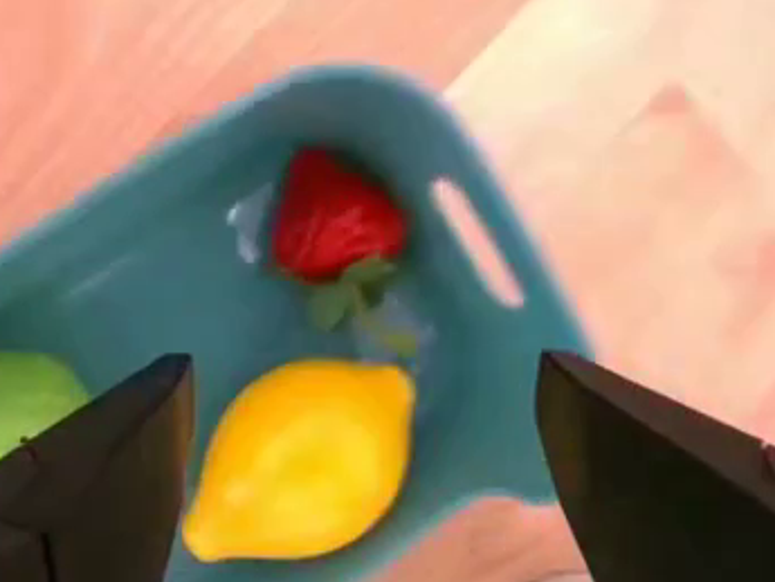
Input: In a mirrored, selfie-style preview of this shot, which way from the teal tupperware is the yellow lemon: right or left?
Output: left
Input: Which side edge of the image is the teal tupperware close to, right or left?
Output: left
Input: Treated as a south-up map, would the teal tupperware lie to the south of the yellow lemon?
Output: yes
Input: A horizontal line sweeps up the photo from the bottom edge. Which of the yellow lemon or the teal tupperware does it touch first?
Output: the yellow lemon
